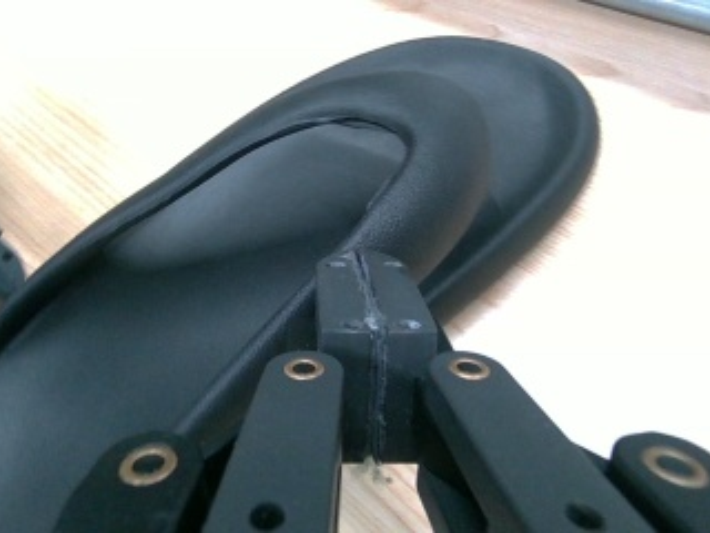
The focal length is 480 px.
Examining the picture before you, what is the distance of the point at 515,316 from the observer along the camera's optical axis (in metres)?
0.156

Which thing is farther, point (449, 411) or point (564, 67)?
point (564, 67)

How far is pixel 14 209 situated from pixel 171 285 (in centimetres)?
10.8

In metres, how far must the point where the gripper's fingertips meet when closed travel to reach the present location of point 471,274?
0.055

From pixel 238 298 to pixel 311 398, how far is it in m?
0.112

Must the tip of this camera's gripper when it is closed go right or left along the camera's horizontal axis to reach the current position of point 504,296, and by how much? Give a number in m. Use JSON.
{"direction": "right", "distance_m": 0.047}

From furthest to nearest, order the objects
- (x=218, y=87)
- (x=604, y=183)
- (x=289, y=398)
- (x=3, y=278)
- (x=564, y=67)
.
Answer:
(x=218, y=87), (x=564, y=67), (x=604, y=183), (x=3, y=278), (x=289, y=398)

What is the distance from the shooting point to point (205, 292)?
0.569ft

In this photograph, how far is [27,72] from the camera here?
0.266 m

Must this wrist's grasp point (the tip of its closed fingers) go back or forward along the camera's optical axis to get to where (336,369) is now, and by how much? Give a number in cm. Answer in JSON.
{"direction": "back", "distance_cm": 4.1}

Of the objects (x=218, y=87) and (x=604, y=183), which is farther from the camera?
(x=218, y=87)

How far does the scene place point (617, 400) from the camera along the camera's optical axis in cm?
14.1

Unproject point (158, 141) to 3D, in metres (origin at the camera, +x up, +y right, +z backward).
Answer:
(0.059, -0.093, -0.221)

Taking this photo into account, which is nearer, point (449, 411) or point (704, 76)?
point (449, 411)

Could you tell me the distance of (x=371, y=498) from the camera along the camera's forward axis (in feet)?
0.442

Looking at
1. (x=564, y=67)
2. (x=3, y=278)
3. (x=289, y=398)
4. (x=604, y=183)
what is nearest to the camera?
(x=289, y=398)

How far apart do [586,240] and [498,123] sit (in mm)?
57

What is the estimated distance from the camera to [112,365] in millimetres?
165

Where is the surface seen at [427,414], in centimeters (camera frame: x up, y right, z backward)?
(-2.2, 1.1, -7.4)

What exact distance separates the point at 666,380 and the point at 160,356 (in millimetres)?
157

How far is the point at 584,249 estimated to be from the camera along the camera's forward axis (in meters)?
0.163

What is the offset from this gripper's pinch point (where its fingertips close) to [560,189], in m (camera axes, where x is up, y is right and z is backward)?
(0.033, 0.069, -0.057)

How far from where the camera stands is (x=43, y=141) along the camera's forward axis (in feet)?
0.773

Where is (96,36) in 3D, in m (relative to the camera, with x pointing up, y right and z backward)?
(0.135, -0.152, -0.270)

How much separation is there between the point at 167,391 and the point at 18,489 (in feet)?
0.179

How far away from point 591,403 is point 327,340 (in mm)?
99

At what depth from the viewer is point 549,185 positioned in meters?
0.170
